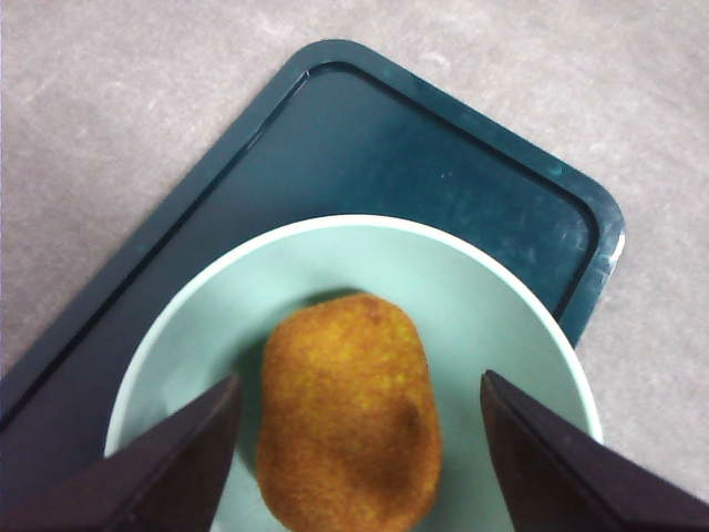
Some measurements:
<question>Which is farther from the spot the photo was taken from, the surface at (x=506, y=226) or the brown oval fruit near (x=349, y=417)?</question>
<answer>the surface at (x=506, y=226)</answer>
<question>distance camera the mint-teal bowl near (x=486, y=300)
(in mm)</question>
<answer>around 149 mm</answer>
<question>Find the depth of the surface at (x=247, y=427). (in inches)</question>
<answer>around 6.7 in</answer>
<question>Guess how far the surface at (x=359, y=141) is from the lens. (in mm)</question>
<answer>around 218 mm</answer>
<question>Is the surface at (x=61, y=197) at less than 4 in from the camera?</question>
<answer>no</answer>
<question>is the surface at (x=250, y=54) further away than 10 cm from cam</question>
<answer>yes</answer>
